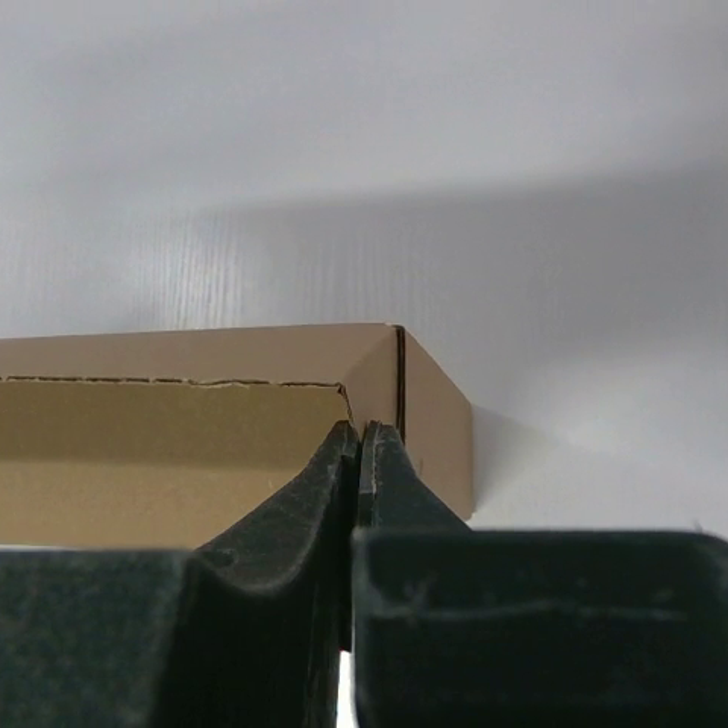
(1) Along the approach axis, how far is the plain brown corrugated cardboard box at 65,440 ahead of the jaws? No need to be exact. Don't use digits.
Solution: Two centimetres
(2) Does the ray from the fingers go within 4.7 centimetres of the plain brown corrugated cardboard box at 65,440? Return a boolean.
Solution: False
